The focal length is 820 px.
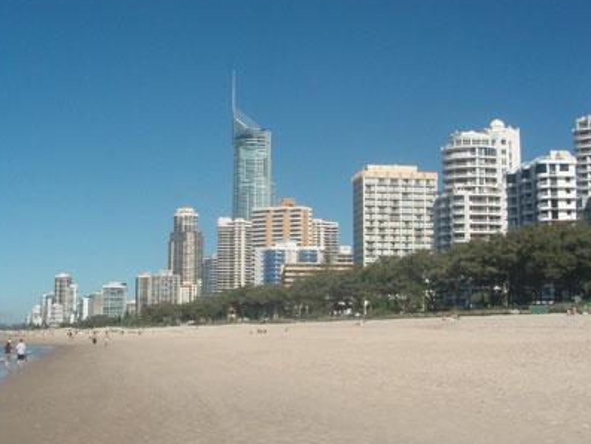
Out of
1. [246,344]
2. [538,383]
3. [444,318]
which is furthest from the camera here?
[444,318]

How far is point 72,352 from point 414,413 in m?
66.7

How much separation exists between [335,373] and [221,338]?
51.6 m

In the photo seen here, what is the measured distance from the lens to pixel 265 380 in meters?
27.7

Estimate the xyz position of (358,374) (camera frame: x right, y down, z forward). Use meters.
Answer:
(2.00, 4.89, 26.79)

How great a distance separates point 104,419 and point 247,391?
5141 millimetres

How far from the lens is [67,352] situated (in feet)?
262

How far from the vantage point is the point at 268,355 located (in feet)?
142

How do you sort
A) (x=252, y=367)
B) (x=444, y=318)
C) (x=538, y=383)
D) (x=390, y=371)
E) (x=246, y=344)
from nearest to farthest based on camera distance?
(x=538, y=383) < (x=390, y=371) < (x=252, y=367) < (x=246, y=344) < (x=444, y=318)

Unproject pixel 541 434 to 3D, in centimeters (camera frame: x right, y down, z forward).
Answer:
(407, 351, 1400)

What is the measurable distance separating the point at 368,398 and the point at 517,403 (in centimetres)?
401

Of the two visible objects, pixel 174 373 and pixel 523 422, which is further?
pixel 174 373

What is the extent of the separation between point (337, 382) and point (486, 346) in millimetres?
12915

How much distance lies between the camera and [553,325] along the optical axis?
48586mm

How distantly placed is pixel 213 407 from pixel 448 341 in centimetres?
2329

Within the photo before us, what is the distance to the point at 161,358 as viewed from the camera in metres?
50.8

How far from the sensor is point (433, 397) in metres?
19.6

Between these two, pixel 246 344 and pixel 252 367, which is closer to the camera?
pixel 252 367

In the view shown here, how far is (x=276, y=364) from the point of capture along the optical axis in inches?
1401

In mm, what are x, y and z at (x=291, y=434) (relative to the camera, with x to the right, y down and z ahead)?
(-92, 3996, 15781)

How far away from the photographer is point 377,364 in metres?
30.4

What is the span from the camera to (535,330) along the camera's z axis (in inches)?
1812

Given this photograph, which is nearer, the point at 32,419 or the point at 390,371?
the point at 32,419
